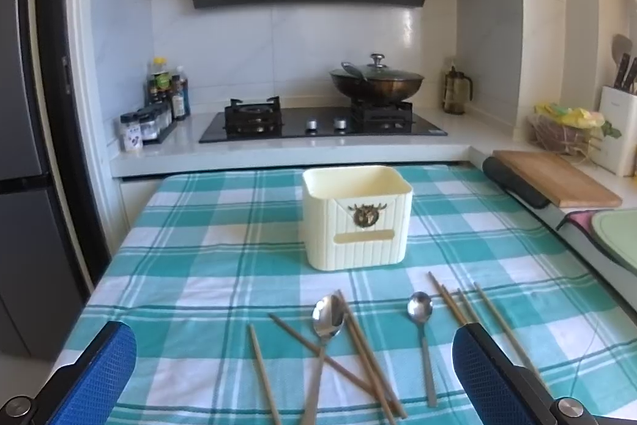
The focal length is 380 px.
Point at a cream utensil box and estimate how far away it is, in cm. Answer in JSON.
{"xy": [355, 209], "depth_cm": 53.8}
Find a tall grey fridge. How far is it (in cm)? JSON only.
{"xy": [1, 262], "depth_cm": 100.9}
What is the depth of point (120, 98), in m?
1.030
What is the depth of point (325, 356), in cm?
42.8
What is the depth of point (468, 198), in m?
0.807
